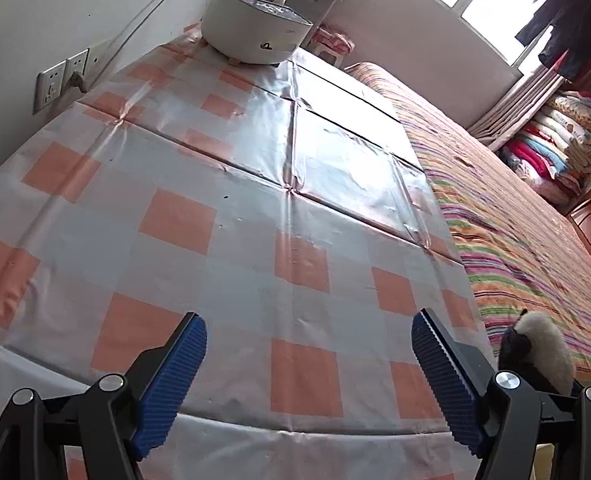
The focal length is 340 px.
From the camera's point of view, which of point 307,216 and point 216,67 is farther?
point 216,67

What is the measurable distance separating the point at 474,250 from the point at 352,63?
2313 mm

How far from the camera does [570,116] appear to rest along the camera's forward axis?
6.275 ft

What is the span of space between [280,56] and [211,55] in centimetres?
14.6

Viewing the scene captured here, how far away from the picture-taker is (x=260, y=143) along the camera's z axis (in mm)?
404

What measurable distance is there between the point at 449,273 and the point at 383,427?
272 mm

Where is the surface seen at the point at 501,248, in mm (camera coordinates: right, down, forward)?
(423, 22, 599)

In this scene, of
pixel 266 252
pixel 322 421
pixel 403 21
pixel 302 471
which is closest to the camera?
pixel 302 471

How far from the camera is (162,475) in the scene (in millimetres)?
139

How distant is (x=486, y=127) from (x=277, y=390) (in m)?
3.085

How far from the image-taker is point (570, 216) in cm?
196.5

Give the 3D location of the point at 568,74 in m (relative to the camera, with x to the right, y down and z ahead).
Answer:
(2.055, -1.232, 1.669)

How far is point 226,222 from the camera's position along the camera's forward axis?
29.2 centimetres

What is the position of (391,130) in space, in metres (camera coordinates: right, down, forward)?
(0.222, -0.254, 0.732)

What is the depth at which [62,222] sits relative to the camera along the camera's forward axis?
202 mm

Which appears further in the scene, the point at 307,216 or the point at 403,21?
the point at 403,21

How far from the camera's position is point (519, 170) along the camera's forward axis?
89.17 inches

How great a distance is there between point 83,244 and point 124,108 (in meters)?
0.189

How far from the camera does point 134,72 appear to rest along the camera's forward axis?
36.9 centimetres

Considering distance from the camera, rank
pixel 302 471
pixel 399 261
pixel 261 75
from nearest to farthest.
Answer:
pixel 302 471 < pixel 399 261 < pixel 261 75

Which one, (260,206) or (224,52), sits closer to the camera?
(260,206)

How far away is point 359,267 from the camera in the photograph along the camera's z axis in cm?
34.4

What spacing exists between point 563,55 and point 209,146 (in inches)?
111.62
